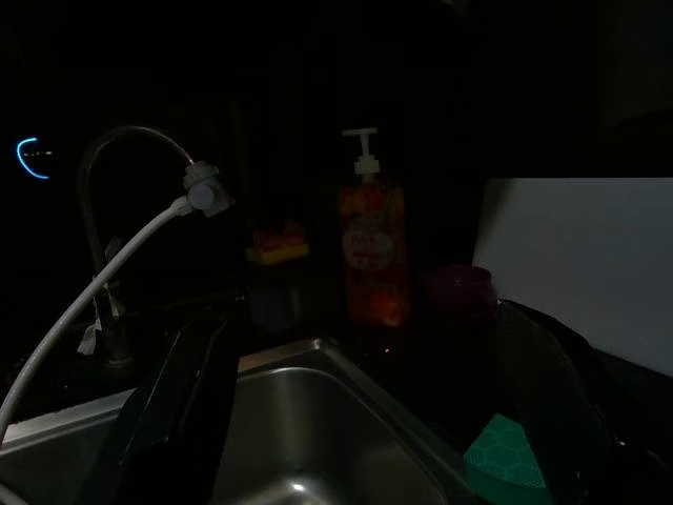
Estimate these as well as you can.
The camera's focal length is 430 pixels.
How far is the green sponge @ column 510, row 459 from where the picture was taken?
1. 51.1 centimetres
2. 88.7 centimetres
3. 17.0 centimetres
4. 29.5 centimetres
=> 4.
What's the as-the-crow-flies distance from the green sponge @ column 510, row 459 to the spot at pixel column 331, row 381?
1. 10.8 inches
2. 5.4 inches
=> 1.
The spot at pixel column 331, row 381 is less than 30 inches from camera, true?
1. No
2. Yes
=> 2.
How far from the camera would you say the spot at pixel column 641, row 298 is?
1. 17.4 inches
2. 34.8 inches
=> 1.
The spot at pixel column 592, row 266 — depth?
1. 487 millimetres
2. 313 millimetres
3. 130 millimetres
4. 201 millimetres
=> 1.
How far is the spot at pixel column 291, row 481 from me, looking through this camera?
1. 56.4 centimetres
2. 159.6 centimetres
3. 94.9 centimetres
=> 1.
